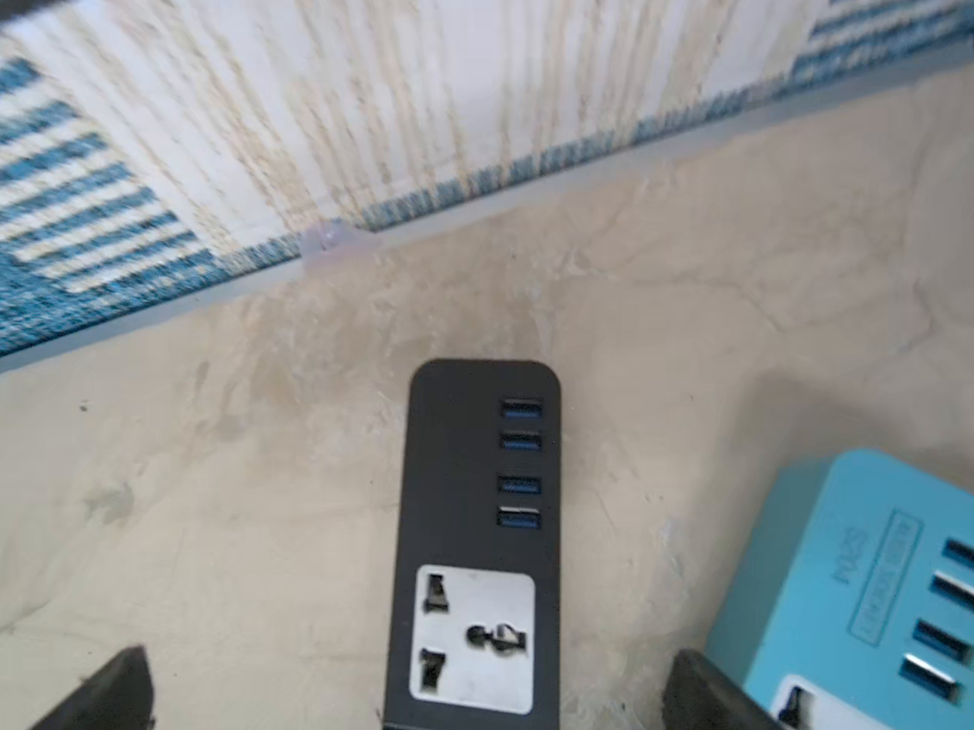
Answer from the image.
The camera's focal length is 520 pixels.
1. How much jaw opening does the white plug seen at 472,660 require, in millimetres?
36mm.
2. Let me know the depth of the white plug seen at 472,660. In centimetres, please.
15.1cm.
